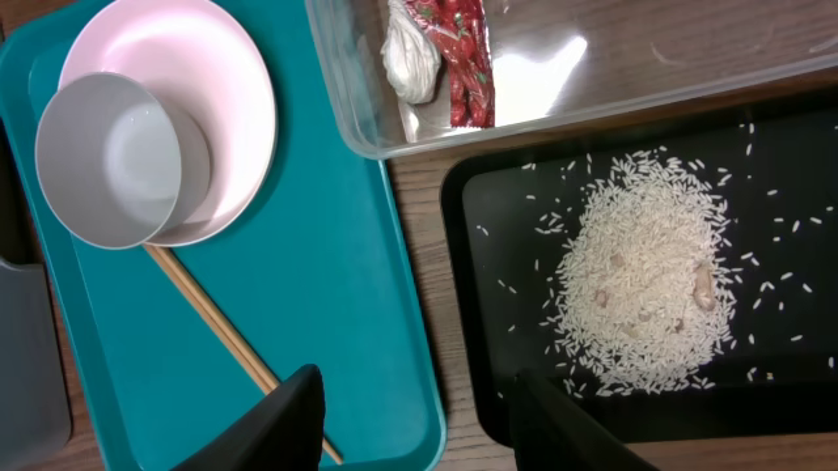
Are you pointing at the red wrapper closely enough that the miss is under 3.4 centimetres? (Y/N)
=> N
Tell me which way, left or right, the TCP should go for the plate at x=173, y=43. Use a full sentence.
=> With respect to the fingers, the plate at x=173, y=43 is located on the left.
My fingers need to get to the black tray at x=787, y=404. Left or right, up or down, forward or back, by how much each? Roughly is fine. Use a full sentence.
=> Measured from the fingertips in the gripper frame, the black tray lies 23 centimetres to the right, 13 centimetres down and 12 centimetres forward.
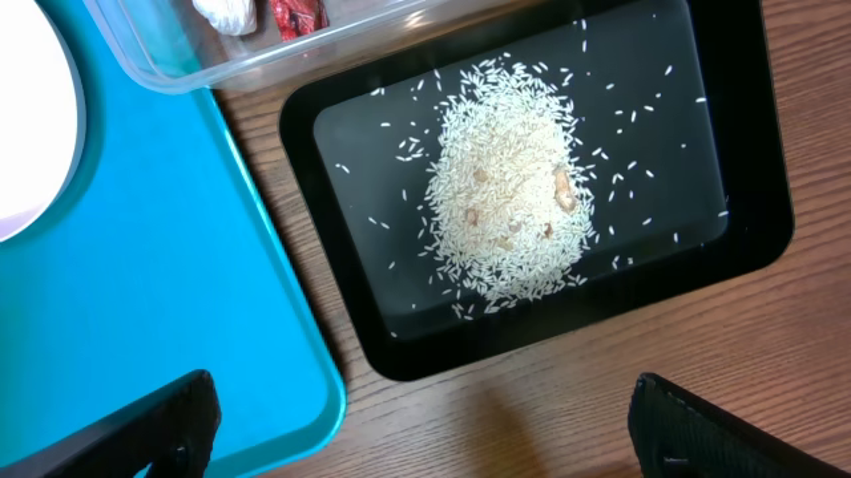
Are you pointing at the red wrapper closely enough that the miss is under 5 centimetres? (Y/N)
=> N
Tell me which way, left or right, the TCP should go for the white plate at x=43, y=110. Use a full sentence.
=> With respect to the fingers, the white plate is located on the left.
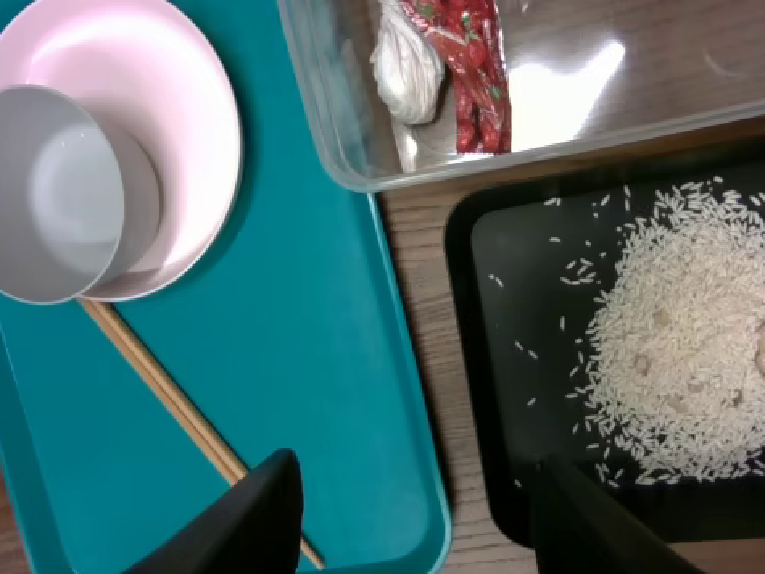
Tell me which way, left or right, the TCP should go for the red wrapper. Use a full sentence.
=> With respect to the fingers, the red wrapper is located on the right.
